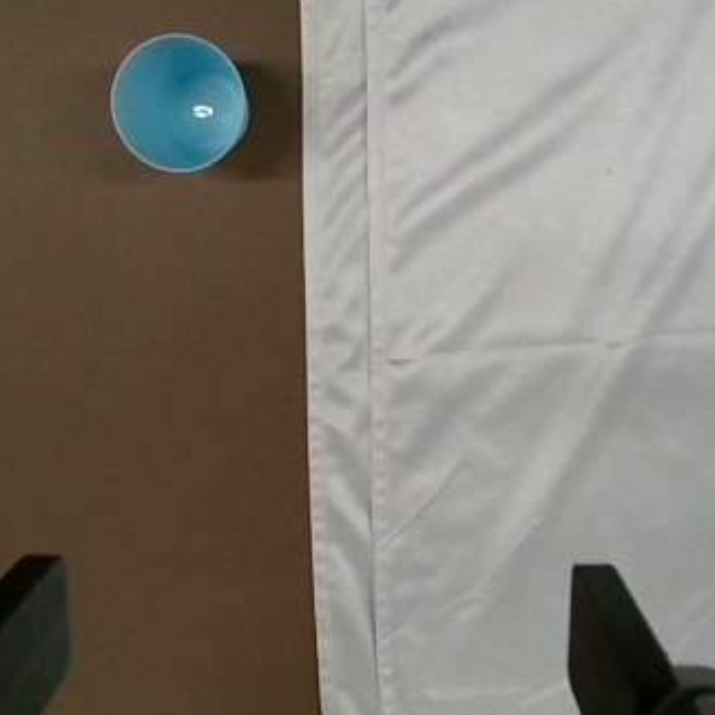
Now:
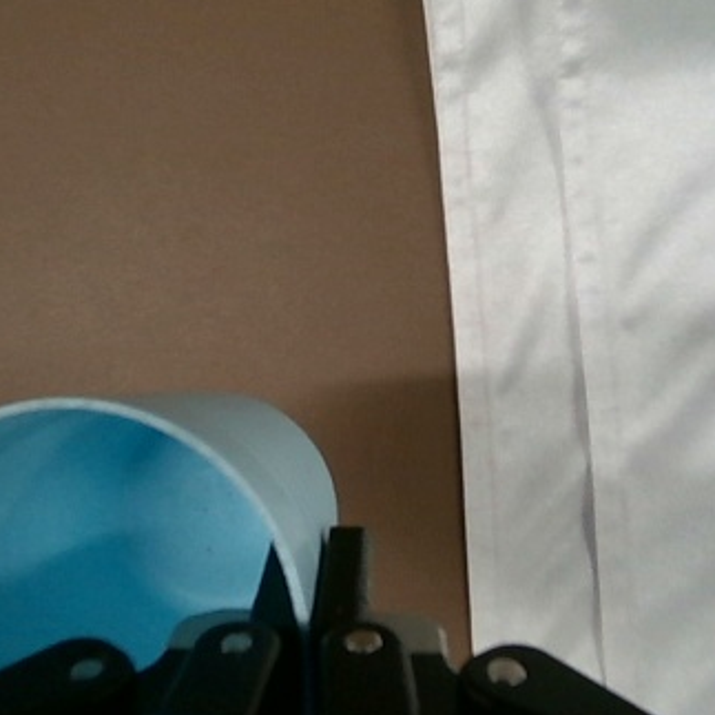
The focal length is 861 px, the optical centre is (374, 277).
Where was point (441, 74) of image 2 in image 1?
out of view
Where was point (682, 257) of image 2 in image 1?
out of view
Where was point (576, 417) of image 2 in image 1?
[361, 77]
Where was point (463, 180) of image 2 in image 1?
out of view
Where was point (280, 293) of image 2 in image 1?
[207, 3]
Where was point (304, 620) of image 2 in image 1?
on the gripper
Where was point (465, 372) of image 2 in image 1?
[305, 51]
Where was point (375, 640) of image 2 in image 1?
on the gripper
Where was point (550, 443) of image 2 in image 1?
[347, 90]
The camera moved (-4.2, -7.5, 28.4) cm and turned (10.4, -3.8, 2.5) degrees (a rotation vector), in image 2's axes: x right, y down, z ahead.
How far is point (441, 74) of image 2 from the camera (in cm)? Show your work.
Match in image 1: out of view, so can't triangulate
Estimated depth: about 29.9 cm
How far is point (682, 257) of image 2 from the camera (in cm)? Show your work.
Match in image 1: out of view, so can't triangulate
Estimated depth: about 29.1 cm
